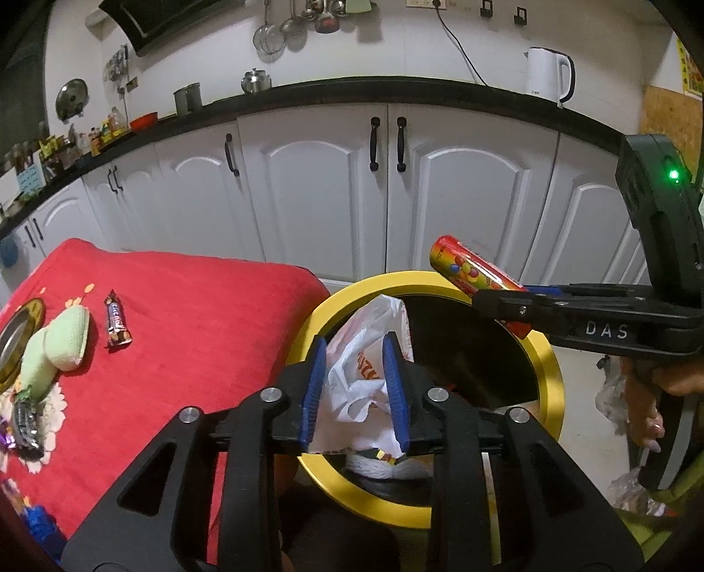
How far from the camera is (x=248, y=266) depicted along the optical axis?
0.886 feet

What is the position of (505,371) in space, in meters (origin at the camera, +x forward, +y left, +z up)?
(0.278, -0.186, -0.110)

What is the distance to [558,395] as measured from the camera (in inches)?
7.29

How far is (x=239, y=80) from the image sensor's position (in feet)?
3.135

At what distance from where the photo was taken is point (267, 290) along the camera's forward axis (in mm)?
241

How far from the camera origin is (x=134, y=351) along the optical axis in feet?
0.571

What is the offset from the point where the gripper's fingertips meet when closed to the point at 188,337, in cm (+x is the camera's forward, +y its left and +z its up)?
(5.8, 13.2, -1.2)

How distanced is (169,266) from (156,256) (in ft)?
0.141

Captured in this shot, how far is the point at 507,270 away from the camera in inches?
26.00

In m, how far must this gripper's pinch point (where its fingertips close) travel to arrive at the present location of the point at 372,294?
0.179

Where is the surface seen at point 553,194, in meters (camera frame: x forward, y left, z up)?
(0.490, -0.480, 0.204)

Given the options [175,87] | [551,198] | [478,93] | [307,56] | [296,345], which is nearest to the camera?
[296,345]

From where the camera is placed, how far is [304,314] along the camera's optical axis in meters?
0.259

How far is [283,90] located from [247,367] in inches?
23.36

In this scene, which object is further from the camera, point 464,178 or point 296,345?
point 464,178

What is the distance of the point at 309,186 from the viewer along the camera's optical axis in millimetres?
661

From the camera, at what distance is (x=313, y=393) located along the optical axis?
0.268 ft

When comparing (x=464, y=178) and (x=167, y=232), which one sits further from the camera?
(x=167, y=232)

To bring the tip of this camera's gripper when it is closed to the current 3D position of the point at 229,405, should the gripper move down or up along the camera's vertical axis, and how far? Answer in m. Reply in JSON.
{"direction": "down", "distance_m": 0.047}

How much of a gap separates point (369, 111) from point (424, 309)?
0.442m

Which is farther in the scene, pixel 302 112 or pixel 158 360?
pixel 302 112

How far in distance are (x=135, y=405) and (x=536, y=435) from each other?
9.06 inches

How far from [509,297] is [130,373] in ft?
0.927

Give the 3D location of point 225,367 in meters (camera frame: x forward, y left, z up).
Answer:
(0.172, 0.090, -0.062)

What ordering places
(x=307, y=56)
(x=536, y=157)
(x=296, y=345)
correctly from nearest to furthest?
(x=296, y=345) < (x=536, y=157) < (x=307, y=56)

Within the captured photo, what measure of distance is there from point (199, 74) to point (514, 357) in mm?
1661

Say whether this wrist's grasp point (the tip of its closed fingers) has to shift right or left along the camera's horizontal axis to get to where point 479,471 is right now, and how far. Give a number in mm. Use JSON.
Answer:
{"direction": "right", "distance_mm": 29}
